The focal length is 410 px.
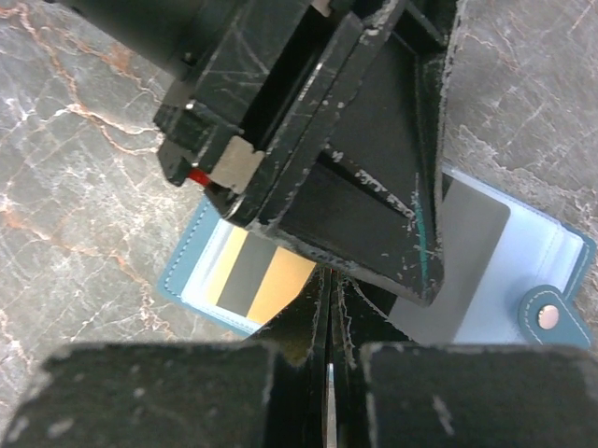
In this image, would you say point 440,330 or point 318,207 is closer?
point 318,207

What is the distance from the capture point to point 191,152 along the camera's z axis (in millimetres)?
77

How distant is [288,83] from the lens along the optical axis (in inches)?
3.34

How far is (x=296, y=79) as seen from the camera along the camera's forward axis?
85 millimetres

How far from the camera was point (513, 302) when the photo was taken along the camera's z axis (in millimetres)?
154

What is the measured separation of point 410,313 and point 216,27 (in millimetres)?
122

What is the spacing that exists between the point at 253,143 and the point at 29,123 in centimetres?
14.4

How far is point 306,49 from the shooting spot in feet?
0.281

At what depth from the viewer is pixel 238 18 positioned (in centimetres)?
7.3

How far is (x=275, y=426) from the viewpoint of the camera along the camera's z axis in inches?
1.48

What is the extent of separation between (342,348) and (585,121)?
17.0cm

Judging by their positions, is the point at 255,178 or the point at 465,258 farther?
the point at 465,258

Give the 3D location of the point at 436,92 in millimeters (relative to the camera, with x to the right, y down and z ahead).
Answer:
(36, -34, 103)

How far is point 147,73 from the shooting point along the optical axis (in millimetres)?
179

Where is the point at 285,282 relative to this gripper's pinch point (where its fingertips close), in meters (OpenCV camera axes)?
(-0.017, 0.006, 0.012)

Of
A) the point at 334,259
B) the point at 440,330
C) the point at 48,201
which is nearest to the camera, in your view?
the point at 334,259

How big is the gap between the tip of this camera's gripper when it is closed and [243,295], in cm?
3.7

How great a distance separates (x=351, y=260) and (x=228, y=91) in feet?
0.181

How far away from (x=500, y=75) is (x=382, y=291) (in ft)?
0.362

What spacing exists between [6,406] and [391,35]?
0.665 ft

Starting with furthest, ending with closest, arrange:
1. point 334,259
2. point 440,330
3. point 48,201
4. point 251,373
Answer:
1. point 48,201
2. point 440,330
3. point 334,259
4. point 251,373

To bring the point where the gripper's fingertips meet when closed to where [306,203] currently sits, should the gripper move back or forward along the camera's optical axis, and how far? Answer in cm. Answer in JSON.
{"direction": "back", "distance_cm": 4.9}

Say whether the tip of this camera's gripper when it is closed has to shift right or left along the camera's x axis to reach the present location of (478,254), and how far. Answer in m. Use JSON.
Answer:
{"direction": "right", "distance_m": 0.060}

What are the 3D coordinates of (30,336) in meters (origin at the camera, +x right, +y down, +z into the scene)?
(-0.110, 0.047, 0.176)

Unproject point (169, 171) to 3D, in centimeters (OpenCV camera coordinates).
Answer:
(-2.9, -1.2, 9.5)

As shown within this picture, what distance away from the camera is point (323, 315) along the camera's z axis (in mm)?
94
